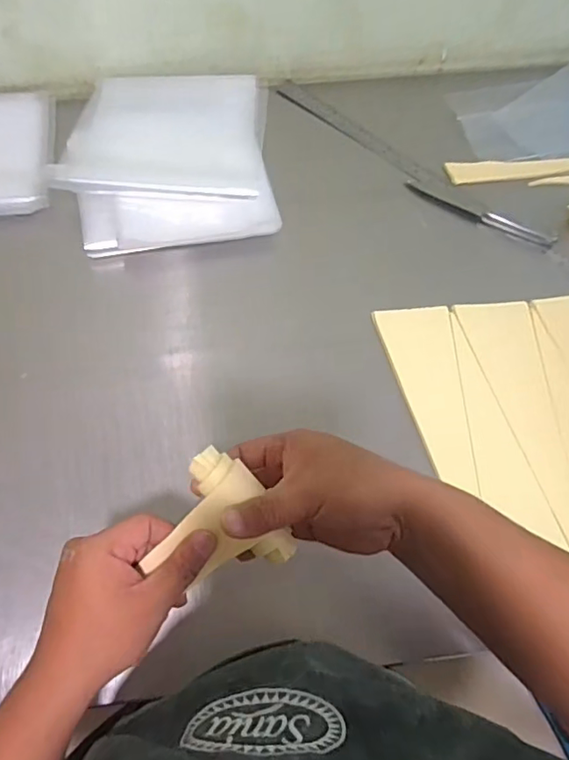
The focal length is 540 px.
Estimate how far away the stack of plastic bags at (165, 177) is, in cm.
72.8
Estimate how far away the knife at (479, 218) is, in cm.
72.1
